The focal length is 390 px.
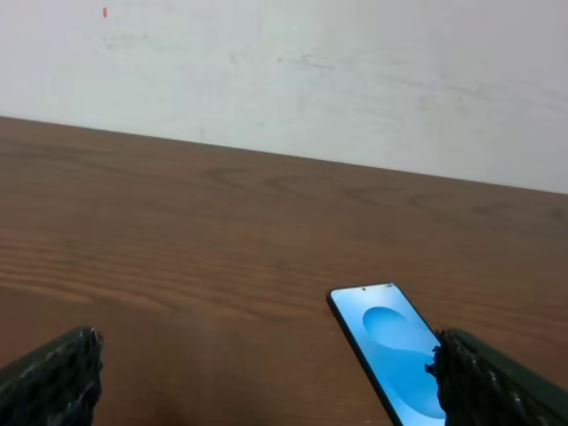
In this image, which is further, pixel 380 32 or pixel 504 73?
pixel 504 73

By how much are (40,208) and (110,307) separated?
6.54 inches

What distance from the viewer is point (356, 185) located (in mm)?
572

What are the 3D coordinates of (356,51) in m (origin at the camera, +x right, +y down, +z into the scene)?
(0.104, -0.232, 0.555)

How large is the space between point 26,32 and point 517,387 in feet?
2.16

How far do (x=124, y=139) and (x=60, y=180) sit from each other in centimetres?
14.8

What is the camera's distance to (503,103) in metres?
0.61

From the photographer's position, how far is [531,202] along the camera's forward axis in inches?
24.99

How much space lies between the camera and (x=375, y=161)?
0.64 m

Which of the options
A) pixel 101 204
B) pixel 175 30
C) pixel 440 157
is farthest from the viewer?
pixel 440 157

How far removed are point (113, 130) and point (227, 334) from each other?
1.398ft

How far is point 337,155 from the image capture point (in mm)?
632

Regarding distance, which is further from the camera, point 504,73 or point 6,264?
point 504,73

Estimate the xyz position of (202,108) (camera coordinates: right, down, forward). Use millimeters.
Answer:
(-124, -159, 579)

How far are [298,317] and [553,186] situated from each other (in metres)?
0.60

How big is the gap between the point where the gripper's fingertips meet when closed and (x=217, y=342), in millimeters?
209

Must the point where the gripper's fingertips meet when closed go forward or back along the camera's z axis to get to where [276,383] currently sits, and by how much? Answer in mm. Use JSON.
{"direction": "forward", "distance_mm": 174}

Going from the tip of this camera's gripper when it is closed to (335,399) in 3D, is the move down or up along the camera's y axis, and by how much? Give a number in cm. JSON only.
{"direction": "down", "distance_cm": 9.5}

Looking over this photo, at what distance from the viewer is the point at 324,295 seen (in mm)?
357

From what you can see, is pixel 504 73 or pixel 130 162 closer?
pixel 130 162

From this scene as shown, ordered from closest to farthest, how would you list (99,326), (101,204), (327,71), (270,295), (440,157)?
(99,326) → (270,295) → (101,204) → (327,71) → (440,157)

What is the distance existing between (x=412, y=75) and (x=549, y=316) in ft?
1.20

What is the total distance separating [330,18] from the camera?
0.53 meters

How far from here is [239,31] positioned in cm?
53.1

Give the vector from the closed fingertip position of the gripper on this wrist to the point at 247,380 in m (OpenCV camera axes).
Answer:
(-0.020, 0.083, 0.171)

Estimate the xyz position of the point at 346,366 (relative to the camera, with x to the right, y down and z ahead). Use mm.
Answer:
(47, 116, 293)

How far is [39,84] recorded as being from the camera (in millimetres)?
545
